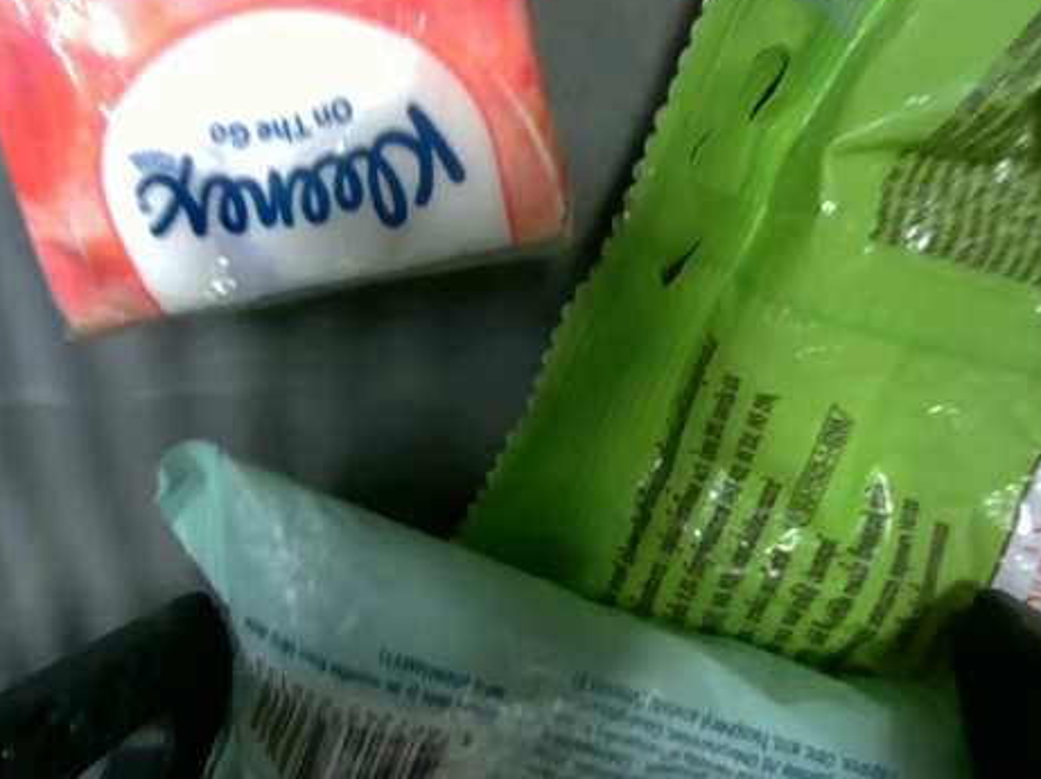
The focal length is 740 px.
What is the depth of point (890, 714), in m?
0.09
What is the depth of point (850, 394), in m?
0.09
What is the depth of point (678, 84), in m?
0.09
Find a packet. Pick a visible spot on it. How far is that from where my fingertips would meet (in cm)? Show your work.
Where the fingertips would meet: at (587, 633), depth ≈ 9.5 cm
Packet: at (274, 127), depth ≈ 6.5 cm
Forward = object depth - fingertip depth = 6.5 - 9.5 = -3.0 cm
Right of the fingertips ≈ -2.8 cm
Down from the fingertips ≈ -5.6 cm
Total distance = √(forward² + right² + down²) = √((-3.0)² + (-2.8)² + (-5.6)²) = 6.9 cm
